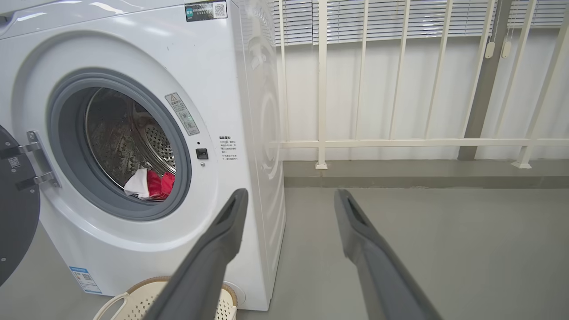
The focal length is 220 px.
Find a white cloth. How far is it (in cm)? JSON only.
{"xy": [137, 183], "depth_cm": 59.9}
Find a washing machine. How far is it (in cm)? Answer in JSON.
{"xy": [139, 77], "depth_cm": 40.5}
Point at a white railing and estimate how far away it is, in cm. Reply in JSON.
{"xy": [467, 142], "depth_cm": 122.6}
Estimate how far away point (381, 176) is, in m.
1.272
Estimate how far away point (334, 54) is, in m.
1.275
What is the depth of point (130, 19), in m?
0.349
